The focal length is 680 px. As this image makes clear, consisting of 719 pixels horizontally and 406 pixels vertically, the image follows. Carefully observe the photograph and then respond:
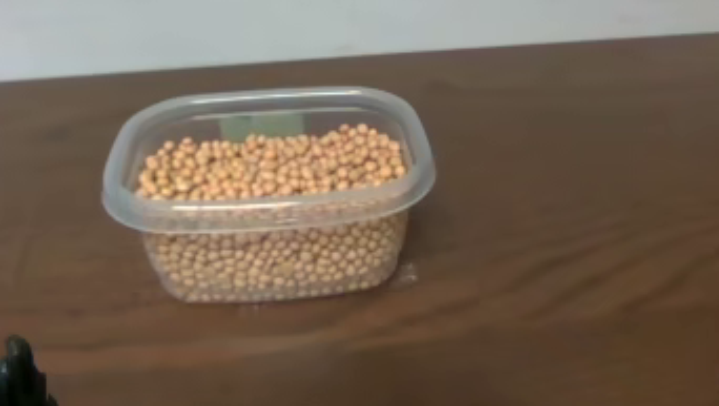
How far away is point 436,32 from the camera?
615mm

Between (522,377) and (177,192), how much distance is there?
0.19 metres

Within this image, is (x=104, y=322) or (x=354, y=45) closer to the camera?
(x=104, y=322)

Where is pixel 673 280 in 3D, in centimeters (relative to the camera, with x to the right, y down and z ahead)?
(16.9, 4.2, 36.6)

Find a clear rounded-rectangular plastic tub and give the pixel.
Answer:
(268, 104)

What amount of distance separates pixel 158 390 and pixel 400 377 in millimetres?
109

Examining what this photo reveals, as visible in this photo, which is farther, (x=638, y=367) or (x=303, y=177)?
(x=303, y=177)

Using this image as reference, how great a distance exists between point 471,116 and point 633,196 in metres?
0.14

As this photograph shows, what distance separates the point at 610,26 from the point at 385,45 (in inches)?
8.63

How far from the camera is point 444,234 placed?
401 mm

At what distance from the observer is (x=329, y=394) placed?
30.9cm

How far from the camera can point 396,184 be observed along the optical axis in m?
0.32

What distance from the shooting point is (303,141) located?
0.39m

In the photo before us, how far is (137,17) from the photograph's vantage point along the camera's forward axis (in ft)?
1.85

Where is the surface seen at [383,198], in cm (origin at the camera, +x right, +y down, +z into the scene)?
(1.1, -0.2, 31.2)

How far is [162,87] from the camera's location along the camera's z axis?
567mm

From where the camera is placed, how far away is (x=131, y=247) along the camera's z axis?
39.5 cm

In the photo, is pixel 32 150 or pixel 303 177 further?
pixel 32 150
